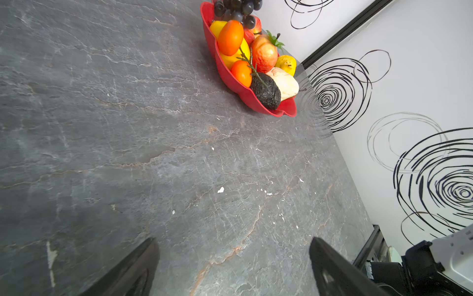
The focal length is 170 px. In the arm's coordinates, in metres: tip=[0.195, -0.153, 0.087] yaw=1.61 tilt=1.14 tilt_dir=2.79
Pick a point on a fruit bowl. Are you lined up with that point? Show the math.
Fruit bowl: pixel (250, 98)
Going straight down, the gripper lands at: (173, 250)
Gap right in the image ≈ 0.076 m
Gap up in the image ≈ 0.201 m
Image right, in the arm's axes = (cos(yaw), sin(yaw)) = (cos(1.61), sin(1.61)) = (-0.039, 0.999)
Image up, in the arm's axes = (-sin(yaw), cos(yaw)) = (-0.999, -0.039)
Move = gap right · image right + gap up · image up = 0.076 · (-0.039, 0.999) + 0.201 · (-0.999, -0.039) = (-0.204, 0.068) m
New position = tip + move = (0.195, -0.153) + (-0.204, 0.068) = (-0.009, -0.085) m
Distance to move = √((-0.204)² + 0.068²) = 0.215 m
Lined up (within 0.02 m)? 0.215 ≥ 0.02, so no
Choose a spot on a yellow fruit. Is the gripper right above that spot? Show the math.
Yellow fruit: pixel (286, 63)
Going straight down, the gripper lands at: (173, 250)
Gap right in the image ≈ 0.159 m
Gap up in the image ≈ 0.326 m
Image right, in the arm's axes = (cos(yaw), sin(yaw)) = (cos(1.61), sin(1.61)) = (-0.039, 0.999)
Image up, in the arm's axes = (-sin(yaw), cos(yaw)) = (-0.999, -0.039)
Move = gap right · image right + gap up · image up = 0.159 · (-0.039, 0.999) + 0.326 · (-0.999, -0.039) = (-0.332, 0.146) m
New position = tip + move = (0.195, -0.153) + (-0.332, 0.146) = (-0.137, -0.007) m
Distance to move = √((-0.332)² + 0.146²) = 0.363 m
Lined up (within 0.02 m)? 0.363 ≥ 0.02, so no
